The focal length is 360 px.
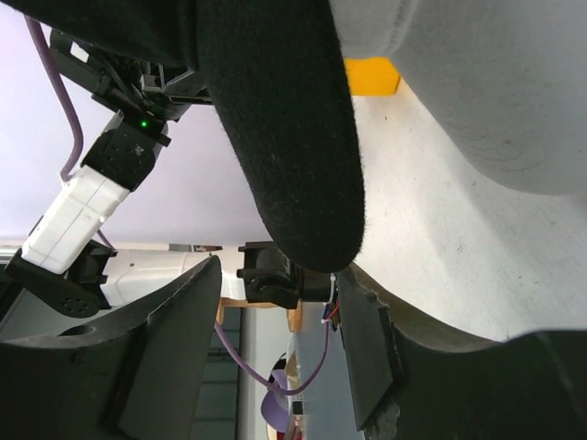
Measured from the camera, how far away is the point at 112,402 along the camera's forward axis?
0.204 feet

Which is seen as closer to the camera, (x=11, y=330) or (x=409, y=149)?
(x=409, y=149)

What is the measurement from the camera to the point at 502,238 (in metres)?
0.206

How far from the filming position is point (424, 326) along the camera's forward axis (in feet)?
0.256

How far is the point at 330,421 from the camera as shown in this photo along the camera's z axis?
23.37 inches

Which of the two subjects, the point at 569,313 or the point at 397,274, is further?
the point at 397,274

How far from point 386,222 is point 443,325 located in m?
0.313

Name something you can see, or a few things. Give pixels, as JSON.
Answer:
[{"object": "white cap", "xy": [488, 81]}]

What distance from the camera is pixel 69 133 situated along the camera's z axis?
70.4cm

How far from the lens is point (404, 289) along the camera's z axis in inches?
13.13

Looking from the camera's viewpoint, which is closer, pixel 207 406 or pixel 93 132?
pixel 93 132

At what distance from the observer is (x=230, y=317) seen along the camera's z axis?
9.285 feet

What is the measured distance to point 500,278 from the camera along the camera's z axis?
206 millimetres

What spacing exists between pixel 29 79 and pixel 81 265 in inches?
15.30

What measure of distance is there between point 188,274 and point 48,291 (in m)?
0.451

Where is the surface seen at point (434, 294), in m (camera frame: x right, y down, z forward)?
(0.109, 0.057, 0.278)

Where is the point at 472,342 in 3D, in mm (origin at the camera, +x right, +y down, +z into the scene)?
(32, 22, 64)
